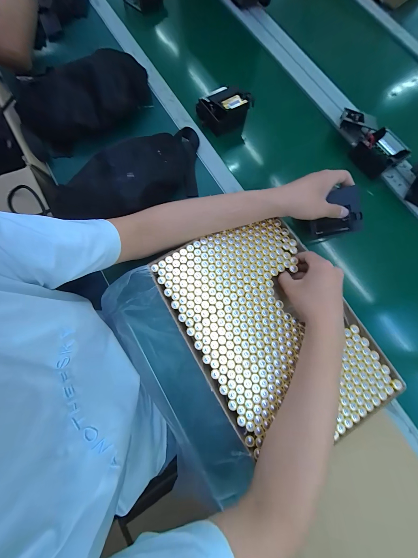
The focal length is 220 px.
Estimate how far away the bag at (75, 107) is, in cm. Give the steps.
Edges: (26, 126), (144, 68)
Real size ~ 28.9 cm
Size in the image = sqrt((144 - 26)**2 + (126 - 68)**2) = 131 px
Depth = focal length * real size / size in the image = 220 * 28.9 / 131 = 48.5 cm
